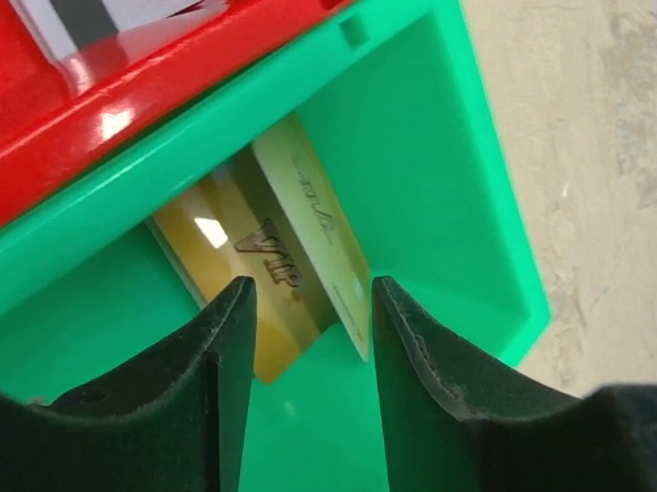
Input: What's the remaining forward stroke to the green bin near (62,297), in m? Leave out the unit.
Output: 0.007
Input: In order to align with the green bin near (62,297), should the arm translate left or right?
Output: left
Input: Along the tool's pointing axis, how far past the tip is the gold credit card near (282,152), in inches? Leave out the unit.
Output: 1.9
